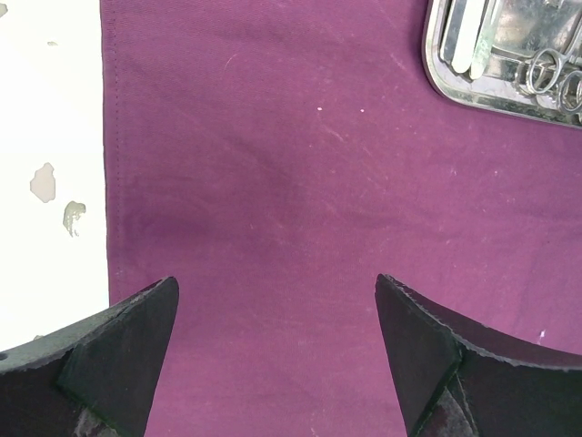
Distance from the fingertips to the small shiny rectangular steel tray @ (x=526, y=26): 8.9 inches.
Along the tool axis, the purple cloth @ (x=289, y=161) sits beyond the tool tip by 3.3 inches.
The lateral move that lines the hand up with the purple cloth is 0.2 inches to the right.
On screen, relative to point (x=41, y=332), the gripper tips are higher.
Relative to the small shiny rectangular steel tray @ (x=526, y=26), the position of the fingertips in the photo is lower.
